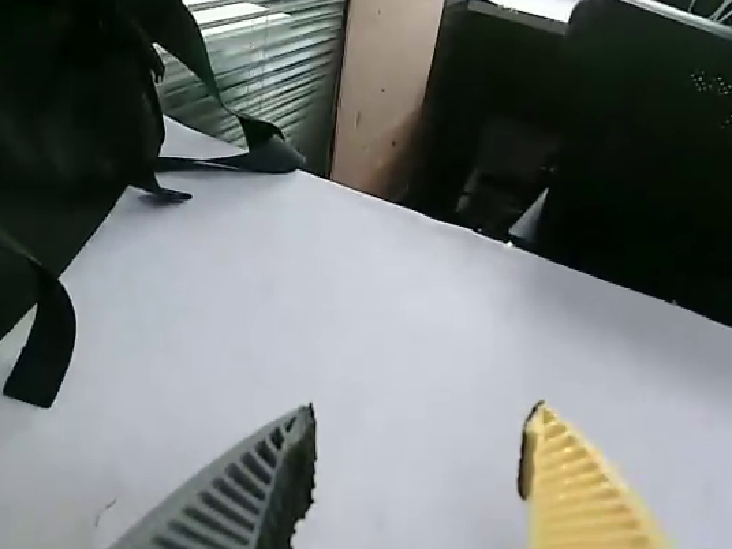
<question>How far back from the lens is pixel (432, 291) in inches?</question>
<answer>Somewhere near 16.5 inches.</answer>
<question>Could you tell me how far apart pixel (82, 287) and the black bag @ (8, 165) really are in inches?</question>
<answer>Roughly 3.0 inches.</answer>
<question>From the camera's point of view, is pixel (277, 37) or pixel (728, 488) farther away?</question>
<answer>That's pixel (277, 37).</answer>
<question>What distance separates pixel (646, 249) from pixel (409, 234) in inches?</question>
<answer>roughly 9.0 inches</answer>
